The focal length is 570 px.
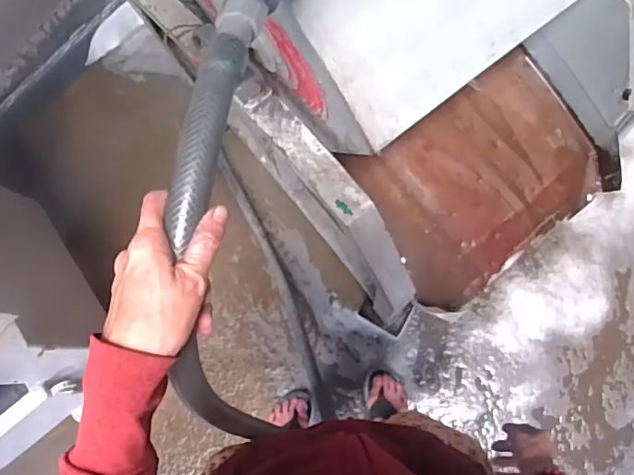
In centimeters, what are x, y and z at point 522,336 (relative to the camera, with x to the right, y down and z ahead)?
(50.0, 22.2, 129.3)

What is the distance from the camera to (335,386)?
1330 millimetres

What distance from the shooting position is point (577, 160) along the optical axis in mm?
1176

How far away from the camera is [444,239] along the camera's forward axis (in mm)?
1106

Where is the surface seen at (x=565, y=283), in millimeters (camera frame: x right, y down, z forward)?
(624, 93, 1319)

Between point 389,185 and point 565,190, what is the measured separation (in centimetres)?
40.2

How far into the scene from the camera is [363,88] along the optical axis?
24.32 inches

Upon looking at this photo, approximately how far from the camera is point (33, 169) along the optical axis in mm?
1535

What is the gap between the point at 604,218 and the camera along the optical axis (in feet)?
4.350

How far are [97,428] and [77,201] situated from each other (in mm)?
1232

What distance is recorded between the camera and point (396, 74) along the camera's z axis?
2.066 ft

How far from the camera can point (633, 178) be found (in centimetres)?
138.9

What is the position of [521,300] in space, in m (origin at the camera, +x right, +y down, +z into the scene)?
(0.505, 0.137, 1.326)

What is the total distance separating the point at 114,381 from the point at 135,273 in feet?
0.220

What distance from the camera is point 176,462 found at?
1.365 meters
